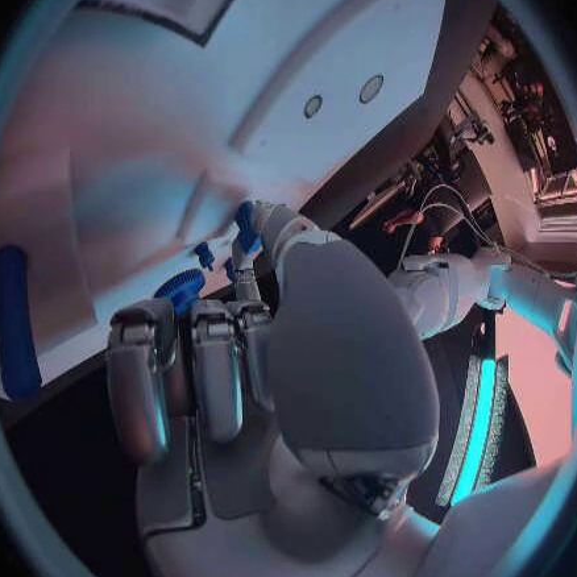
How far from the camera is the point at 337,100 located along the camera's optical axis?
81 mm

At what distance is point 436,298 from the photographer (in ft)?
0.641

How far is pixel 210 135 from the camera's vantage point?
6.5 cm

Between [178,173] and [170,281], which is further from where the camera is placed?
[170,281]

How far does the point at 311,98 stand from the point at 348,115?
0.047 meters

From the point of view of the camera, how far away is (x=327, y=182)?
21.3 centimetres

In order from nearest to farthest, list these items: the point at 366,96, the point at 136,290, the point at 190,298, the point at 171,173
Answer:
1. the point at 171,173
2. the point at 366,96
3. the point at 136,290
4. the point at 190,298

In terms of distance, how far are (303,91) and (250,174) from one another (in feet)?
0.179

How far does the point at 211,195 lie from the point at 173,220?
0.028 meters

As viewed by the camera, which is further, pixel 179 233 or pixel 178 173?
pixel 179 233

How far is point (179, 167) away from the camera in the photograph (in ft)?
0.223

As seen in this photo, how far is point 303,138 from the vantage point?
10.0 centimetres

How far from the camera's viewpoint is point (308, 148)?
114 mm

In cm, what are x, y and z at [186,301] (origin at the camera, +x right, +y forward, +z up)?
(-10.9, 17.2, -1.1)

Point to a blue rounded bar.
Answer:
(12, 323)

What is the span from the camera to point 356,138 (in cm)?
14.3

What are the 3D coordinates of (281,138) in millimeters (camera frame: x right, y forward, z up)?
(-4, 89, 69)

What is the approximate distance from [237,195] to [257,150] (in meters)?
0.036
